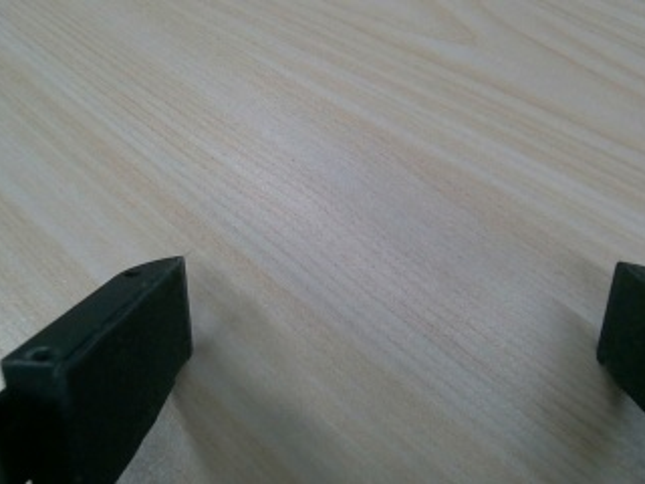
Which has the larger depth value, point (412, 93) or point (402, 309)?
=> Point (412, 93) is the more distant one.
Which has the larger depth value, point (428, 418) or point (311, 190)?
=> Point (311, 190) is the more distant one.
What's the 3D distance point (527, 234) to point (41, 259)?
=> The distance is about 123 millimeters.
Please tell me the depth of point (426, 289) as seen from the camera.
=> About 104 millimeters from the camera.
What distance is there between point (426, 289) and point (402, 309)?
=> That's roughly 8 millimeters.
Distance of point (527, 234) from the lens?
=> About 109 millimeters from the camera.
